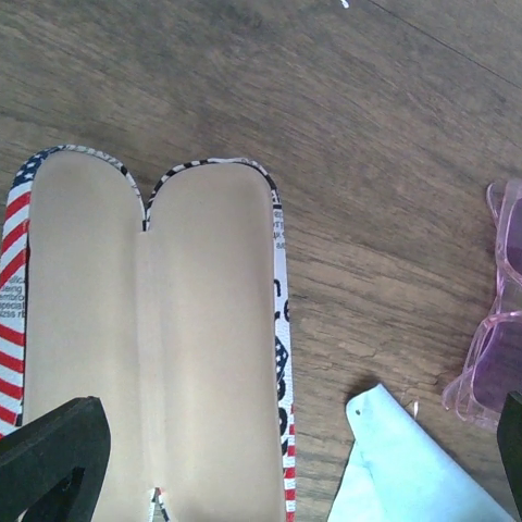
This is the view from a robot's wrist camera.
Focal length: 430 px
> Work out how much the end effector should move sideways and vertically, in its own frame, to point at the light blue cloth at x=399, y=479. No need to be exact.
Right by 5cm and down by 13cm
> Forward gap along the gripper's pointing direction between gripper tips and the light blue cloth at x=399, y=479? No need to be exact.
9cm
